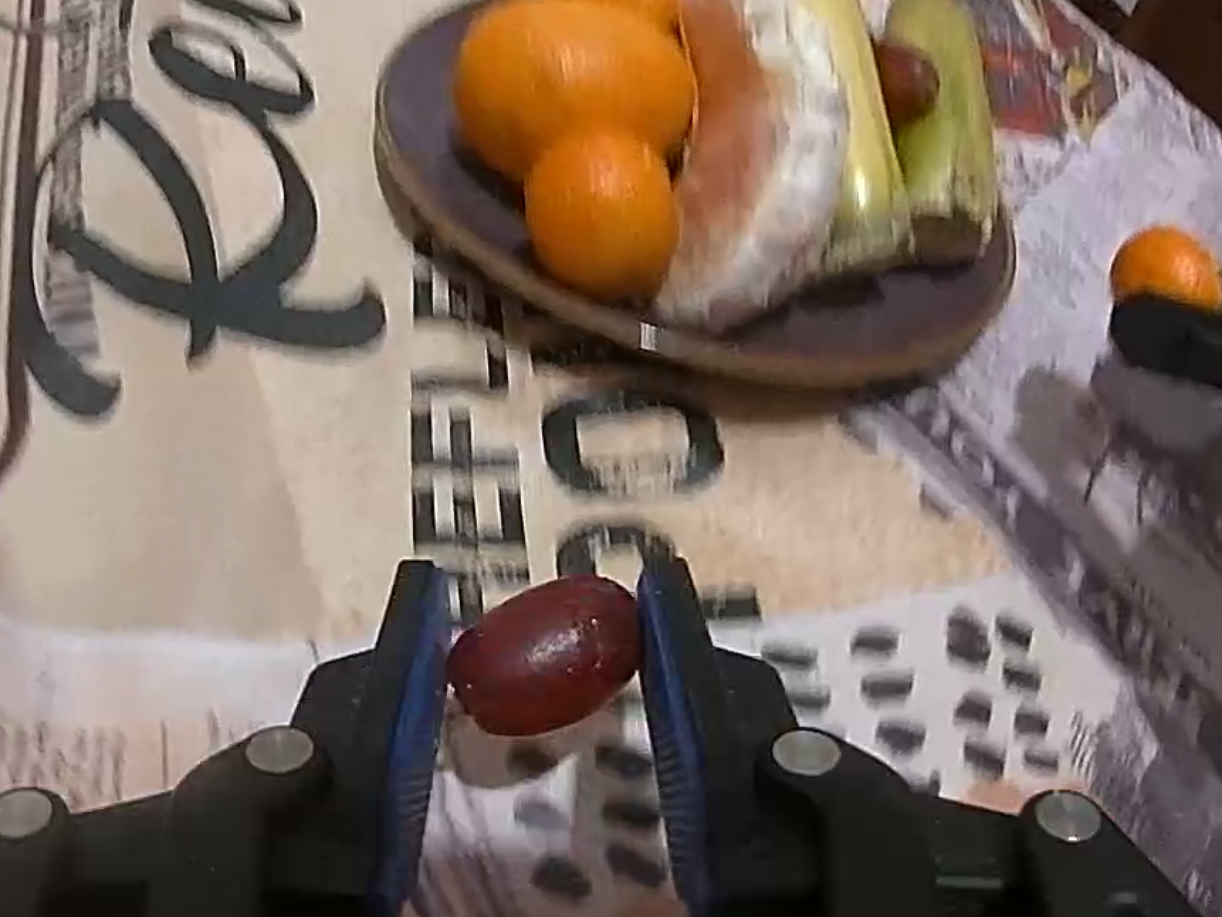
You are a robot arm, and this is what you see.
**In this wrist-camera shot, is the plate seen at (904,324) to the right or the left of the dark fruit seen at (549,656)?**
Right.

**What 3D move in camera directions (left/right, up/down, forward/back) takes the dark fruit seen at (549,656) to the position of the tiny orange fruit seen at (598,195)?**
0.4 inches right, 3.1 inches up and 2.3 inches forward.

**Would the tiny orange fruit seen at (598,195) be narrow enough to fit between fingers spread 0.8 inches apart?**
No.

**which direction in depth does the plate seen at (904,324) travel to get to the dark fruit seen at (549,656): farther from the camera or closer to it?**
Closer.

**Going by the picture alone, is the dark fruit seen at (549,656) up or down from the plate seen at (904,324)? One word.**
Down.

